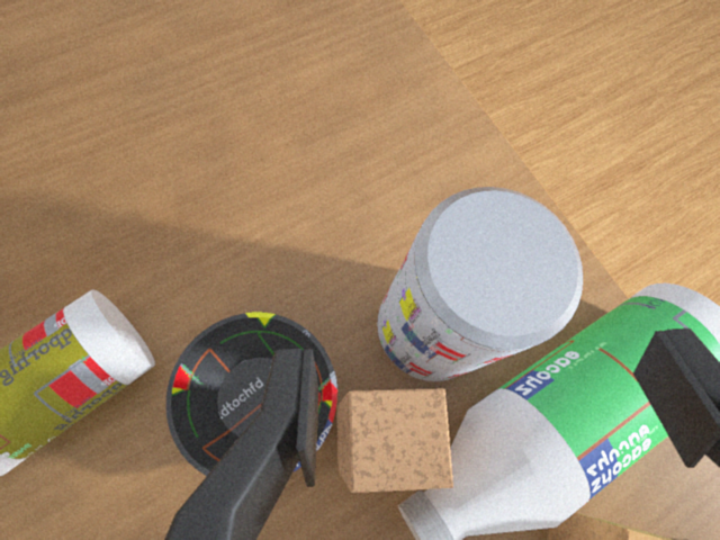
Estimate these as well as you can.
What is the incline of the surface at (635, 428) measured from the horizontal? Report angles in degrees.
21 degrees

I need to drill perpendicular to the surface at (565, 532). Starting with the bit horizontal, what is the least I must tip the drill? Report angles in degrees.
0 degrees

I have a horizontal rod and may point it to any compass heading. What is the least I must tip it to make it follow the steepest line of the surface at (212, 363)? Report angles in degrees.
51 degrees

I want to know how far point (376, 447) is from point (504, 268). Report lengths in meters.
0.080 meters

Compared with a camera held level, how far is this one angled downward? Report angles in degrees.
70 degrees

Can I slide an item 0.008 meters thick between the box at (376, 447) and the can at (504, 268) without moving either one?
yes

